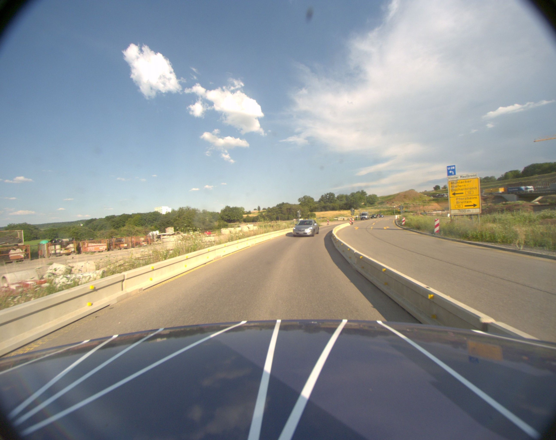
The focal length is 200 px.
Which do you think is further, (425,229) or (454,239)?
(425,229)

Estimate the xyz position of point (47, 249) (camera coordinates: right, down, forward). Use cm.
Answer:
(-1582, 184, 1332)

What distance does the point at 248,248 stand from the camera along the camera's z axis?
1121cm

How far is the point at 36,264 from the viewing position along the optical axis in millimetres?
11321

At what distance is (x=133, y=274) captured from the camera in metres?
5.27

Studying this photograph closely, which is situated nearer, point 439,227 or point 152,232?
point 439,227

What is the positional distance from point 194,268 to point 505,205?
98.6 metres

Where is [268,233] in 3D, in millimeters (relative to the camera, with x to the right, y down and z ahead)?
(-891, 992, 16677)

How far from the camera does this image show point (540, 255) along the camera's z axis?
7471 mm

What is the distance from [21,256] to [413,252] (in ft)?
72.1

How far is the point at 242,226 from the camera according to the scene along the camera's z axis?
32914 mm

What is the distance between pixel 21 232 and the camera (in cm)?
1242

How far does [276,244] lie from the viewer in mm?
12737

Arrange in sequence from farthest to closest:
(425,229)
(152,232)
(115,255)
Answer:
(152,232)
(425,229)
(115,255)

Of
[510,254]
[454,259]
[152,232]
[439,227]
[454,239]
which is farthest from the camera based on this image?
[152,232]

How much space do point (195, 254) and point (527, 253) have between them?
44.0 ft

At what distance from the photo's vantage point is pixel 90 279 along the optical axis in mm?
5605

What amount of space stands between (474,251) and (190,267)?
39.7 ft

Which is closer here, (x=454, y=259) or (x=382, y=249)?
(x=454, y=259)

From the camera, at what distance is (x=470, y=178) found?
54.0 feet

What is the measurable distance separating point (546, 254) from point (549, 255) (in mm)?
81

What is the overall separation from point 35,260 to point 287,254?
669 inches

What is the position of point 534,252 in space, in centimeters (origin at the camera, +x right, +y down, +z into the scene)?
(1035, 124, 792)
